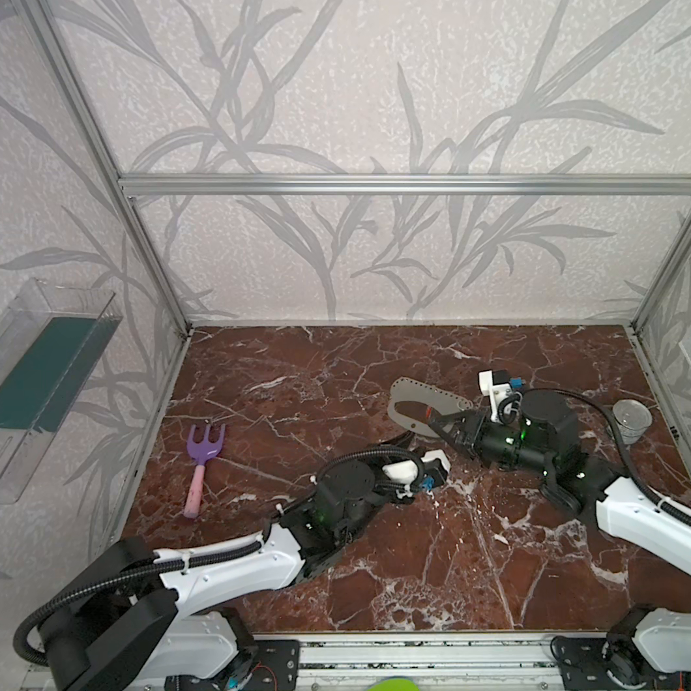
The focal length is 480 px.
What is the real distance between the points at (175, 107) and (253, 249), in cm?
31.9
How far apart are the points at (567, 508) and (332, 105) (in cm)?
77.8
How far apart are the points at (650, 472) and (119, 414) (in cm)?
110.7
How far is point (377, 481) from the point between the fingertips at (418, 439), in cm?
12.5
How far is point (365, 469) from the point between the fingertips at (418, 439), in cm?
18.4
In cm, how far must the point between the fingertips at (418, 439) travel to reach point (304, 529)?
24.4
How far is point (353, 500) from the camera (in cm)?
59.5
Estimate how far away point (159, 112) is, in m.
0.871
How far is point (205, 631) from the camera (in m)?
0.589
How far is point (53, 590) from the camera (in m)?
0.817
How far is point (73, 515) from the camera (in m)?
0.868
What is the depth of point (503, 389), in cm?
74.0
